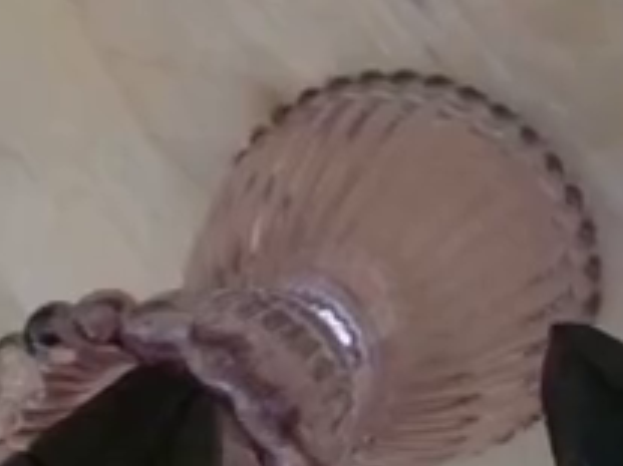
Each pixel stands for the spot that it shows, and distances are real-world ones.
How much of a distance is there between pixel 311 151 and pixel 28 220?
0.070m

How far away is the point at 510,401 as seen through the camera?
0.517ft

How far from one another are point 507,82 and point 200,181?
6.1 cm

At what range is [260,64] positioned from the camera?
0.585 ft

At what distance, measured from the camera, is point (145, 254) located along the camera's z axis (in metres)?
0.195

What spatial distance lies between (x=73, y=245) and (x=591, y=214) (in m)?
0.102

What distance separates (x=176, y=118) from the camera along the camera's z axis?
7.32 inches

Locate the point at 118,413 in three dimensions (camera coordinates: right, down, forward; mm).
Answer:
(-16, 15, 81)

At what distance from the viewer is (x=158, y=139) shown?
18.8 cm

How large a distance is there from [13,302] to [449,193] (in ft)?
0.332

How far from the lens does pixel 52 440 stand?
0.250 ft

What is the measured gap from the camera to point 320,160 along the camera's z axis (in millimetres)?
163

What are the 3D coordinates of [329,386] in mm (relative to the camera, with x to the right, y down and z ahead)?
(2, 18, 113)

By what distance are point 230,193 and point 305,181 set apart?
0.056ft

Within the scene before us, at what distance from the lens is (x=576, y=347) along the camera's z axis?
0.327 feet

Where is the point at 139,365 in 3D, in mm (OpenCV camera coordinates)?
(-16, 13, 93)

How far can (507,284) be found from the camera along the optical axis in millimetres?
156
